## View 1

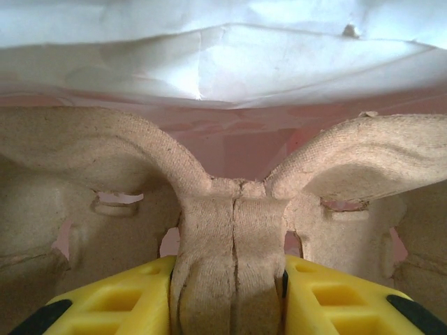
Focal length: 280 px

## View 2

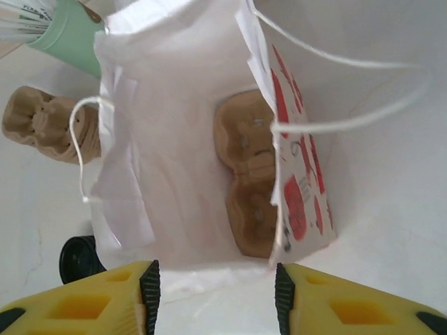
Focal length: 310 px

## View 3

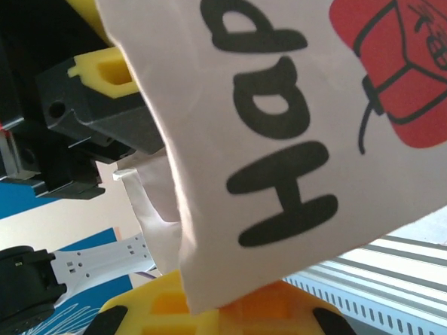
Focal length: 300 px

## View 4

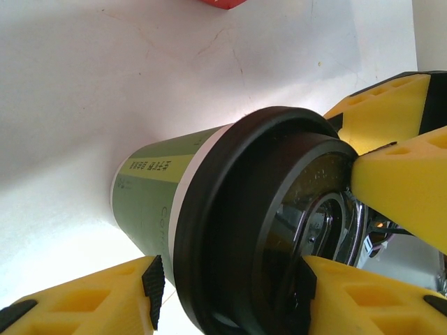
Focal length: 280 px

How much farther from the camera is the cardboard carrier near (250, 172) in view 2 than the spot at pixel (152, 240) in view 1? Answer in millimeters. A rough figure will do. 298 millimetres
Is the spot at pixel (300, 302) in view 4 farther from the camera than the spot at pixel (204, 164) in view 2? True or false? False
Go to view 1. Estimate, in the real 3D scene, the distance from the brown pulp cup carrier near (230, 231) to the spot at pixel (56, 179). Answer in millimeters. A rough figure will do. 65 millimetres
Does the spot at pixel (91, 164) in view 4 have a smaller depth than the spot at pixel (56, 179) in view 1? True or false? False
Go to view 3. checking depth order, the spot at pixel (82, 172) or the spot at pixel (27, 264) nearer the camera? The spot at pixel (82, 172)
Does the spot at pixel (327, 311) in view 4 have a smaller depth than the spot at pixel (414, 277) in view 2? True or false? True
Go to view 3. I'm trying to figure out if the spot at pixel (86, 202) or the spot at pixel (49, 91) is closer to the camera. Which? The spot at pixel (49, 91)
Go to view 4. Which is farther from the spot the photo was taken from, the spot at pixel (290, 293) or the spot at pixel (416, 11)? The spot at pixel (416, 11)
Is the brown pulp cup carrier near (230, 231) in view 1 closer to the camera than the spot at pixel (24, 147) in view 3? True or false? True
